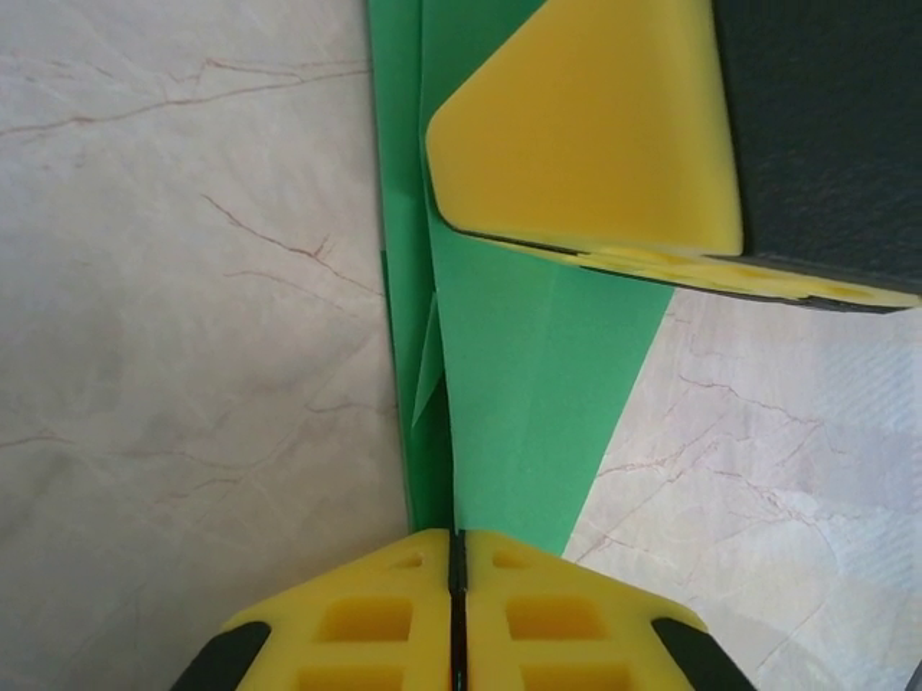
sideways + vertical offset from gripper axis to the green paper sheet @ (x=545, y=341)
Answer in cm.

You'd move 1.7 cm to the right and 2.5 cm up.

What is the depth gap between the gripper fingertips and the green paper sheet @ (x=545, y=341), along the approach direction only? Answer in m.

I'd say 0.032 m.

